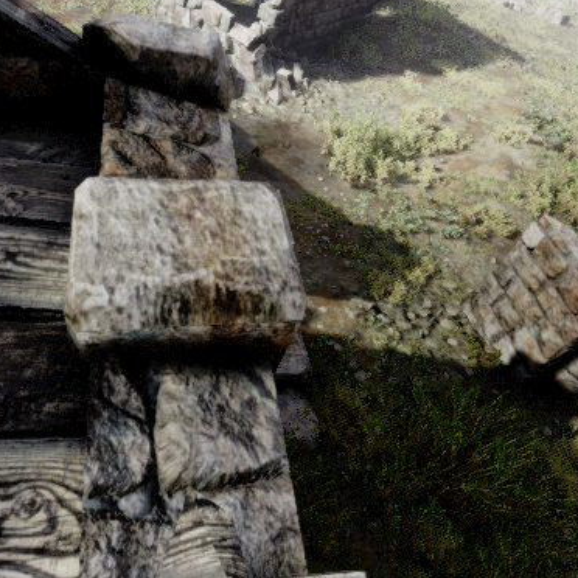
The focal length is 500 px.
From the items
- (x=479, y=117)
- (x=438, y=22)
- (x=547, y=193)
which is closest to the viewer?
(x=547, y=193)

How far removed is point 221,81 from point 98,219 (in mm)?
1280

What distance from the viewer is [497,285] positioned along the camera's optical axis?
6.75 metres

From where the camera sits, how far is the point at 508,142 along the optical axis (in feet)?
35.2

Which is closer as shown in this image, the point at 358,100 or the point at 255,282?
the point at 255,282

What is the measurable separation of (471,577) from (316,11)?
12.6 meters

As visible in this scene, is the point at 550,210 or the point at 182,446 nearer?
the point at 182,446

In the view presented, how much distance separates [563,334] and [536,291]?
57cm

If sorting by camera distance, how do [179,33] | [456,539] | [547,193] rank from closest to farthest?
[179,33]
[456,539]
[547,193]

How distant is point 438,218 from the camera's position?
30.6 ft

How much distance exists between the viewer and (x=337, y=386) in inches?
227

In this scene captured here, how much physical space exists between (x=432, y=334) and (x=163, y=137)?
5546 mm

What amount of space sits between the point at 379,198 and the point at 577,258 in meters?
4.25

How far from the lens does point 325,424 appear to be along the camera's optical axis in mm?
5336

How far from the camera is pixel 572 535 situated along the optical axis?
17.2 feet

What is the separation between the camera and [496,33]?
18.2 meters

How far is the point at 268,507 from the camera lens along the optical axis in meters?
1.62

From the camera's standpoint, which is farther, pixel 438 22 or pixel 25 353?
pixel 438 22

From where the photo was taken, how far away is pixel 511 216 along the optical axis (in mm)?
9032

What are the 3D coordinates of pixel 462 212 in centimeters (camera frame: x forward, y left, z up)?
(942, -324, 151)

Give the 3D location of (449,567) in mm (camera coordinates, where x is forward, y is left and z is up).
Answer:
(4720, -1334, -2283)

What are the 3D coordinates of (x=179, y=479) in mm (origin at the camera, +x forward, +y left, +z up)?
(1505, 316, -523)

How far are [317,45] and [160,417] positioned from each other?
14442 mm
